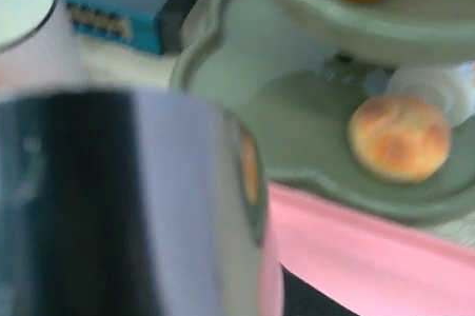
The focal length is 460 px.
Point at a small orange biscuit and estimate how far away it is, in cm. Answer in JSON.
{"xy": [399, 130], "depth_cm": 29.2}
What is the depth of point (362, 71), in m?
0.36
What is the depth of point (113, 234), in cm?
7.4
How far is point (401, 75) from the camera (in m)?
0.32
